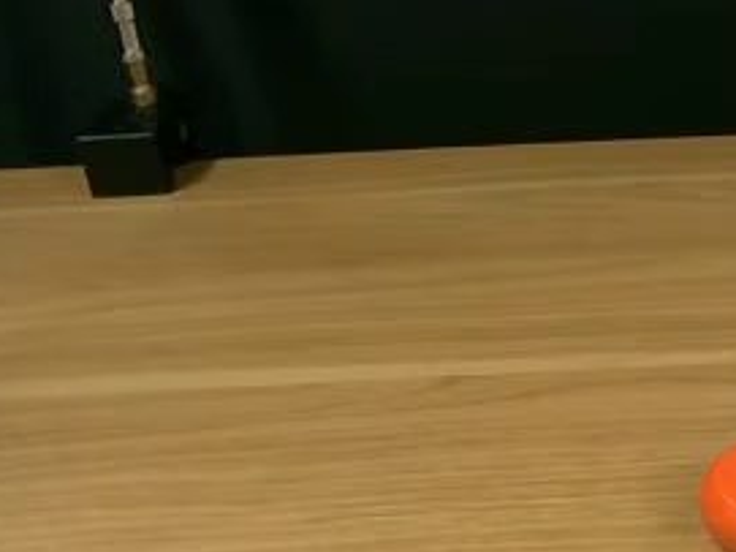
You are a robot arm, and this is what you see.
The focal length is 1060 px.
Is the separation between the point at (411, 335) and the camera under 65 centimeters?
Yes
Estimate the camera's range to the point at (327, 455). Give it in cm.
Approximately 38.0 centimeters
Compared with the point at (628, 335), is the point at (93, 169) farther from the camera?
Yes
